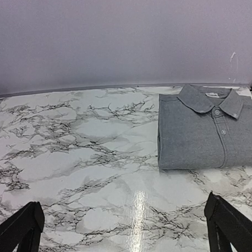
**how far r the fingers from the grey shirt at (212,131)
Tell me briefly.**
Around 32.2 cm, I'd say.

